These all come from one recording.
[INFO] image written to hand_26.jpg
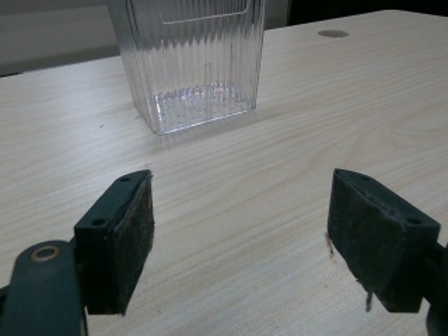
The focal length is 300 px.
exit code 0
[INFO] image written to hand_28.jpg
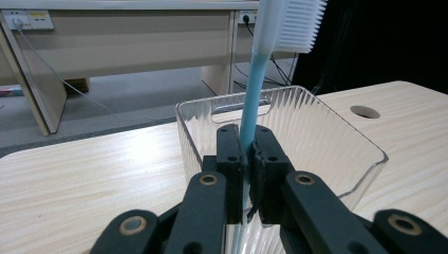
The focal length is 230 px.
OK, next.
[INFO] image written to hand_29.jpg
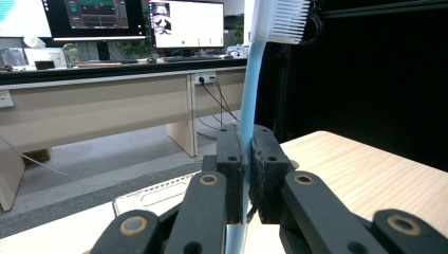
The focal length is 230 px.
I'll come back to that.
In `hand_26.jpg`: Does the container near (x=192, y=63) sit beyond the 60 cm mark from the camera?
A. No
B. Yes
A
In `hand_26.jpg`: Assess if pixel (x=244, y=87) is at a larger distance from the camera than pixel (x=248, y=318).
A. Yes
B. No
A
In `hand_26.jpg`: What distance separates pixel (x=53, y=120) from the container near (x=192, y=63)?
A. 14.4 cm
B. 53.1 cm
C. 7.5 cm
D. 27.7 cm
A
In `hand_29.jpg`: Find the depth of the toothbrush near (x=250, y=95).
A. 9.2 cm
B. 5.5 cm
A
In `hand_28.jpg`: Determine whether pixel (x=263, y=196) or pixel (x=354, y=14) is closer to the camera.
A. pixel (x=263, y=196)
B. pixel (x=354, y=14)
A
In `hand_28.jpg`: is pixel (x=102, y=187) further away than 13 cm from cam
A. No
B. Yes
B
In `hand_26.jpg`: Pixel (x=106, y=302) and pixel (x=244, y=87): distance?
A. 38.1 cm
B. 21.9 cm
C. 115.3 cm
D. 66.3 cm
B
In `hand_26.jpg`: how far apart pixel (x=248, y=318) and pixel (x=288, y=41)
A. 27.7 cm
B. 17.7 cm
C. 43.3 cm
C
